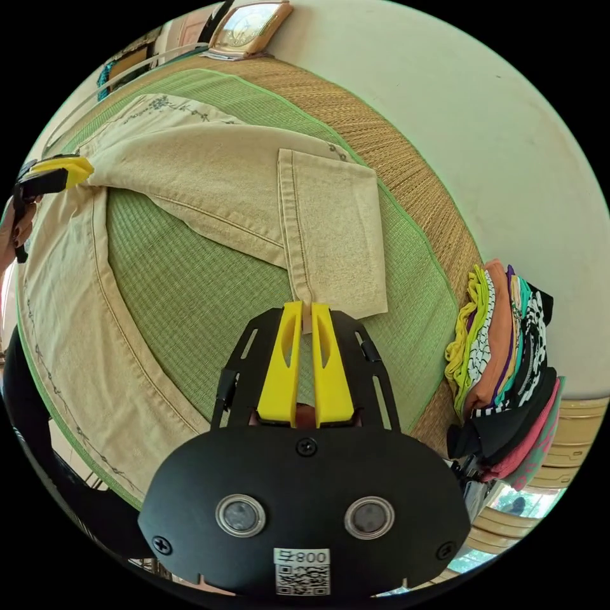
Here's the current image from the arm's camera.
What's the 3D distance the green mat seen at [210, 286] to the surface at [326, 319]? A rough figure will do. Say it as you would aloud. Ten centimetres.
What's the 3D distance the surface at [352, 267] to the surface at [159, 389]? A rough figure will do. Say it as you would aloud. Twenty-one centimetres.
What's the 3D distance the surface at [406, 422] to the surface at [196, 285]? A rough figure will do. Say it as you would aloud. Thirty centimetres.
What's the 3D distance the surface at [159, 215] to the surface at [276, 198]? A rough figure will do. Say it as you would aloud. Twelve centimetres.
